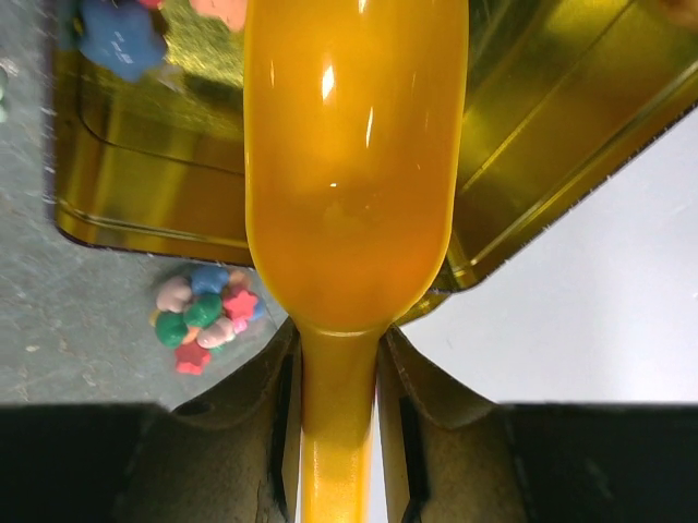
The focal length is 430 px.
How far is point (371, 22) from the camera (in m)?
0.106
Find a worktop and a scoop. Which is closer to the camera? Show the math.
Worktop: pixel (76, 327), depth ≈ 26.8 cm
Scoop: pixel (354, 163), depth ≈ 11.5 cm
Comparison: 11.5 < 26.8
Closer to the camera: scoop
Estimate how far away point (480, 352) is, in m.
0.730
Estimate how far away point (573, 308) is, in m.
0.583
